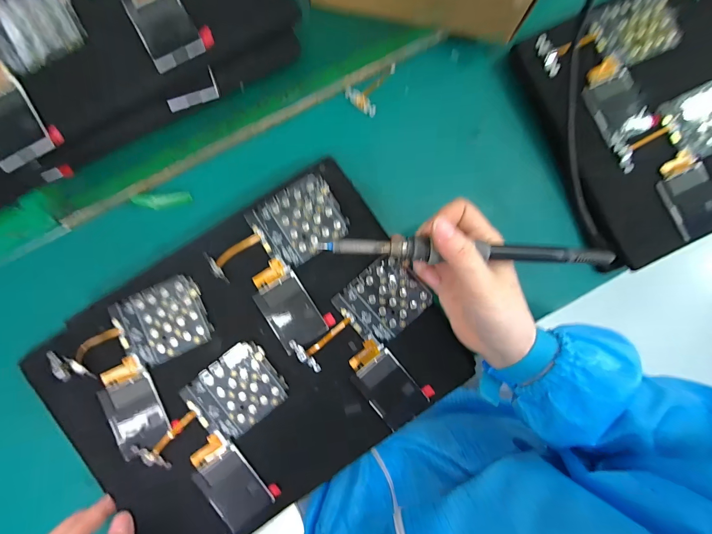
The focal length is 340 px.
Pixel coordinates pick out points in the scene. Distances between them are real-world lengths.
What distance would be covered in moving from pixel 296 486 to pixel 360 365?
0.120 metres

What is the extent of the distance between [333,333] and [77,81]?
0.993ft

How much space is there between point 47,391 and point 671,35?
2.243 feet

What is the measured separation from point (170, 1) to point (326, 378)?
13.93 inches

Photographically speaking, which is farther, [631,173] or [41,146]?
[631,173]

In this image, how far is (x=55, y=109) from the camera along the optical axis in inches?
11.01

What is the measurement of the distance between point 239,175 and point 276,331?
0.530 feet

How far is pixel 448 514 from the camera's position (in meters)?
0.231

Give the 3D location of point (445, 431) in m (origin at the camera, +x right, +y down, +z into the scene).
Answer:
(0.098, 0.180, 0.370)

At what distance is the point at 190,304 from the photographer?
30.1cm

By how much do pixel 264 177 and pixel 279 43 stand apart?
121mm

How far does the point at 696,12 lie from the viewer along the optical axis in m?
0.338

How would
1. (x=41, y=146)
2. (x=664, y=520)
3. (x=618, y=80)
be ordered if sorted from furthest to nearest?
(x=618, y=80)
(x=41, y=146)
(x=664, y=520)

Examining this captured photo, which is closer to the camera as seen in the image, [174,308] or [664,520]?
[664,520]

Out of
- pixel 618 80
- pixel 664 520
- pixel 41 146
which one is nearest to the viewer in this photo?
pixel 664 520

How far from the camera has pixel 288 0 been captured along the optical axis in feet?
0.963

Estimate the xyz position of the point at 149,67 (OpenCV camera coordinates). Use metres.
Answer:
(-0.172, -0.166, 0.281)

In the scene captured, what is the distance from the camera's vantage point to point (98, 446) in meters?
0.298

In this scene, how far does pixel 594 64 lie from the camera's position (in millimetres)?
333

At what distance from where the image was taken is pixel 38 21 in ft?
0.930

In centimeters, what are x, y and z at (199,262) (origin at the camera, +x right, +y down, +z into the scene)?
(-14.0, -0.4, 30.3)

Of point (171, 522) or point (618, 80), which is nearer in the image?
point (171, 522)

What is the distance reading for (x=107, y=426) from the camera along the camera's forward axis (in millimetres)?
291
